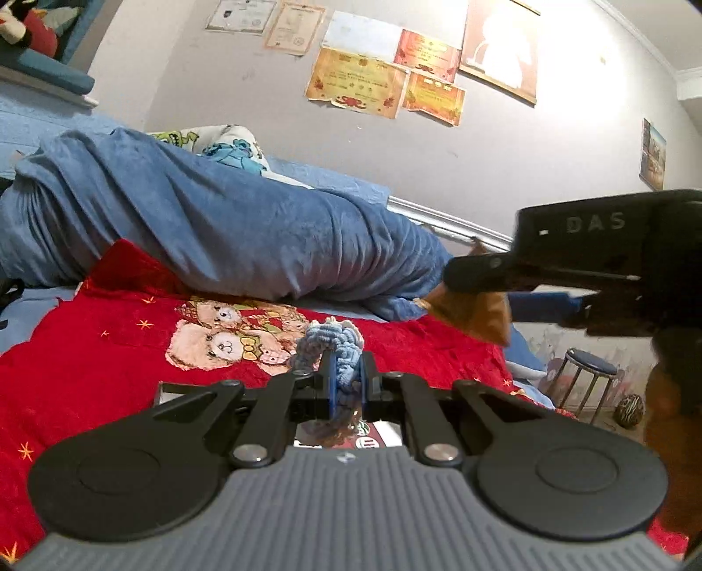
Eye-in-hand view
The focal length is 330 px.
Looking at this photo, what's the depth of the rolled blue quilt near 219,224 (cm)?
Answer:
61.3
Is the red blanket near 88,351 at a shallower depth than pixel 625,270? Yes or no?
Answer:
No.
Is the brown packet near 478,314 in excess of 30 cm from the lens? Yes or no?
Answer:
No.
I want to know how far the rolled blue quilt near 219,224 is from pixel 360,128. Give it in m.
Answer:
0.835
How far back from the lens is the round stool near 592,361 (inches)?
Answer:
47.3
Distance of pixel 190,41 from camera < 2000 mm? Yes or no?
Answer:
Yes.
